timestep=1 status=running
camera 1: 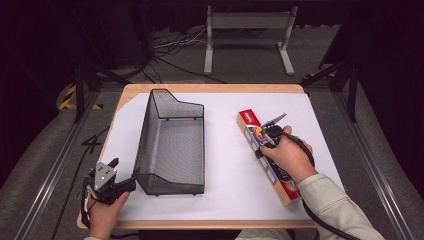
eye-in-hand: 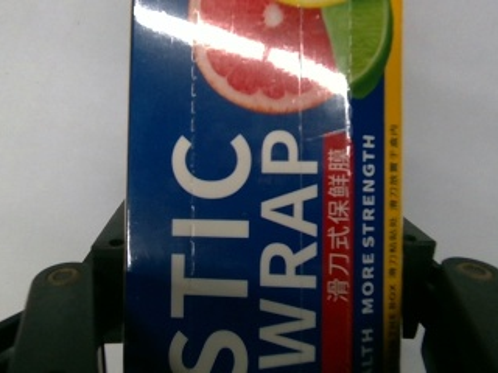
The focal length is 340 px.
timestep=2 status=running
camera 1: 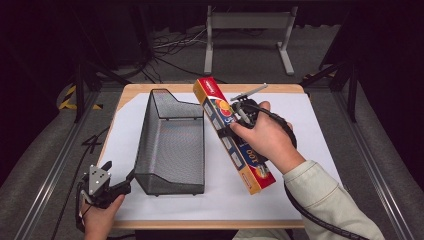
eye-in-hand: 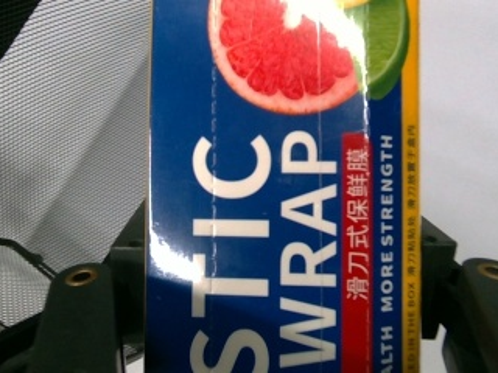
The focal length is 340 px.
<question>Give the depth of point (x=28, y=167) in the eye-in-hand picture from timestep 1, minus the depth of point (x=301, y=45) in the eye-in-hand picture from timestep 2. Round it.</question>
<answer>0.05 meters</answer>
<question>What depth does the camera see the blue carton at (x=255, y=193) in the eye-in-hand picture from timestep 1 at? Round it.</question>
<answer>0.06 meters</answer>
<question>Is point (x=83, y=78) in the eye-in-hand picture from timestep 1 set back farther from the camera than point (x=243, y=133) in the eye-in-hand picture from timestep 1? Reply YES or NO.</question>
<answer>YES</answer>
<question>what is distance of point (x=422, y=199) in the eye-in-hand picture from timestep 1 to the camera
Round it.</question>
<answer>0.13 meters</answer>
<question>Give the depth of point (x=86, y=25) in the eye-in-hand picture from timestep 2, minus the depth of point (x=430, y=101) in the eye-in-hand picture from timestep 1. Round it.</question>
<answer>0.25 meters</answer>
